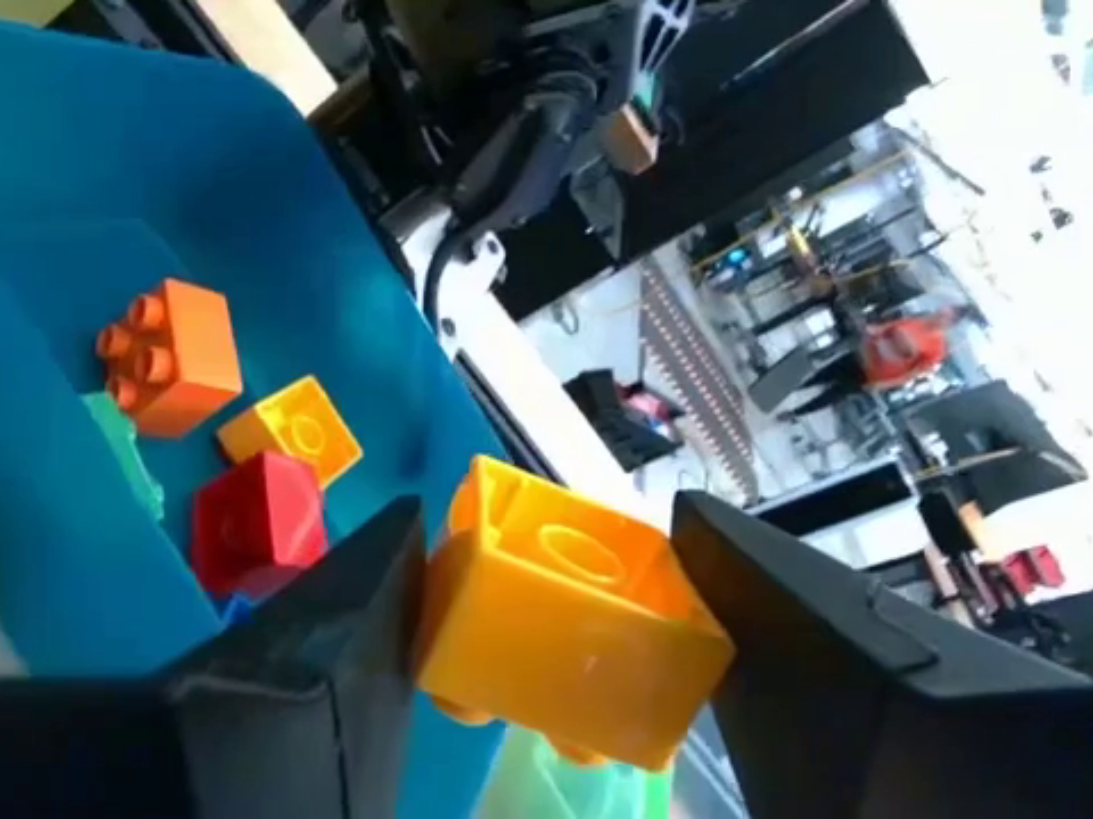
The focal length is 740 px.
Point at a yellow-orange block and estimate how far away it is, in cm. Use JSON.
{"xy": [565, 599], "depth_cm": 8.3}
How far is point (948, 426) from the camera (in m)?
3.62
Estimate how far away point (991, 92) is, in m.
4.13
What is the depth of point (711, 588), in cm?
8.9
